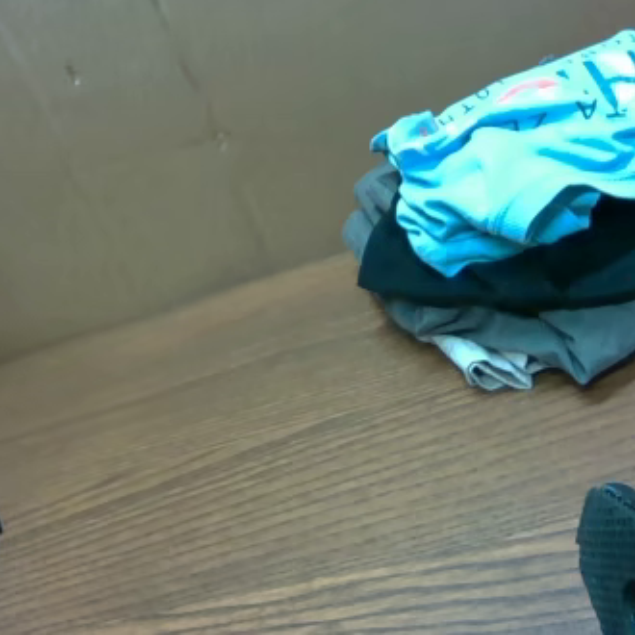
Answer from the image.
- Is the blue fabric near (620,124) to the gripper's left or to its right?
- right
- Which way is the black garment near (624,258) from the gripper, left or right?
- right
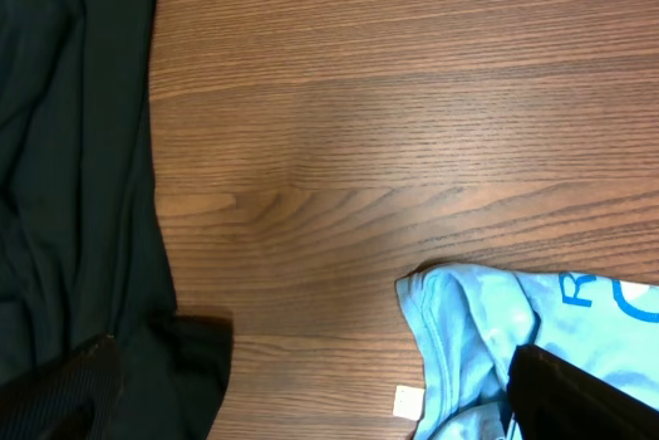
- Is the blue fabric near (630,331) to the gripper's left or to its right?
- right
- Which way is the black garment near (55,264) from the gripper, left or right?
- left
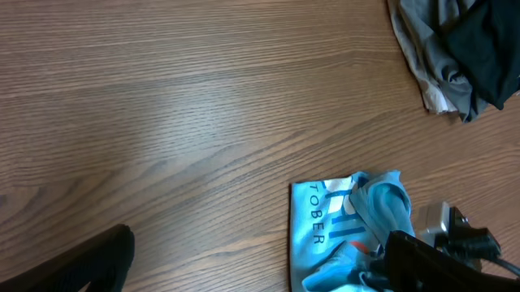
- Is the blue fabric near (349,209) to the gripper's left or to its right?
- right
